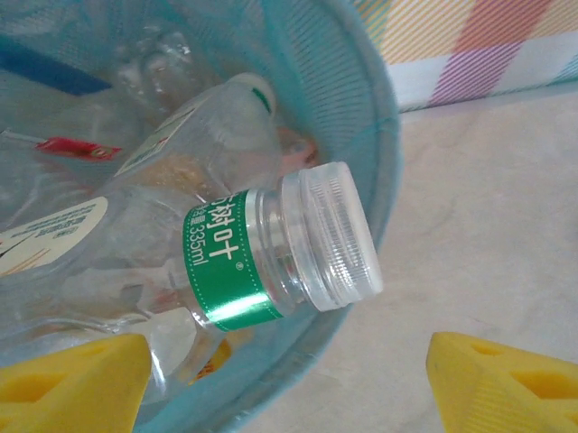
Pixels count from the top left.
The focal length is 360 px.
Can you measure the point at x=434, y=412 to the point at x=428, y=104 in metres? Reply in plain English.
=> Estimated: 0.378 m.
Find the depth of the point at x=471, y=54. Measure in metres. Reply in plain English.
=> It's roughly 0.410 m from the lens.
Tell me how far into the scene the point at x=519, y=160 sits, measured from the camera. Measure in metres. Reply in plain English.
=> Approximately 0.436 m.
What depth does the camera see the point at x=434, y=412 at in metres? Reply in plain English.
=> Maybe 0.347 m.
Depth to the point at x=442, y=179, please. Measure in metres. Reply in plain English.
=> 0.433 m, roughly.
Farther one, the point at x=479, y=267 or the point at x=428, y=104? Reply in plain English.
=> The point at x=428, y=104 is more distant.
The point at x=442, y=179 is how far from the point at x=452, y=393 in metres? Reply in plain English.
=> Just about 0.395 m.
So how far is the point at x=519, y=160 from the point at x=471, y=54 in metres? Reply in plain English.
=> 0.142 m
